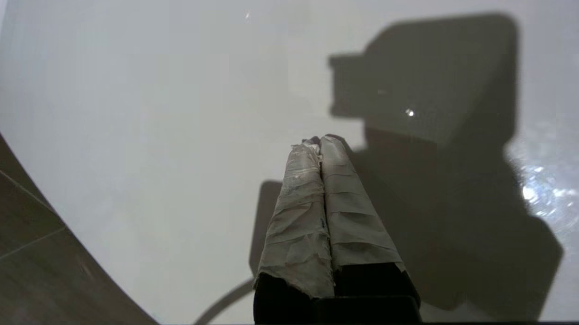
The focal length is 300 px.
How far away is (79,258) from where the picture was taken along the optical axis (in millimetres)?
561

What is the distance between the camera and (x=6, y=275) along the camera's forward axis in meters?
0.473

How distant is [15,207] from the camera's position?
0.573 metres

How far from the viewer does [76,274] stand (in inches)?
21.05

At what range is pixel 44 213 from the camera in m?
0.597

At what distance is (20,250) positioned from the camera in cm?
51.5
